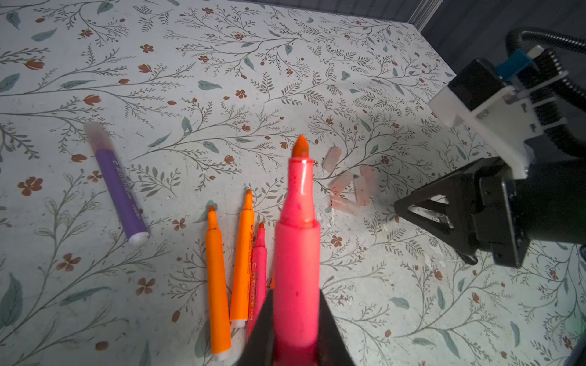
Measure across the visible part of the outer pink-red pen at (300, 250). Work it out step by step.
Real span ~ 1.3 cm
Edge pixels: (275, 250), (319, 251)
Apparent span = sqrt((319 - 275)**2 + (251 - 250)**2) = 44 px
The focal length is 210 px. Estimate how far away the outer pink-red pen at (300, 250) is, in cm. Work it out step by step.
Distance = focal length * real span / apparent span = 210 * 1.3 / 44 = 6.2 cm
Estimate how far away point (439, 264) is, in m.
0.267
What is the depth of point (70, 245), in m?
0.171
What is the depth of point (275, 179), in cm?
25.3
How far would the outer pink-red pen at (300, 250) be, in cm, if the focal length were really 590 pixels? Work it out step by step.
Distance = focal length * real span / apparent span = 590 * 1.3 / 44 = 17.4 cm
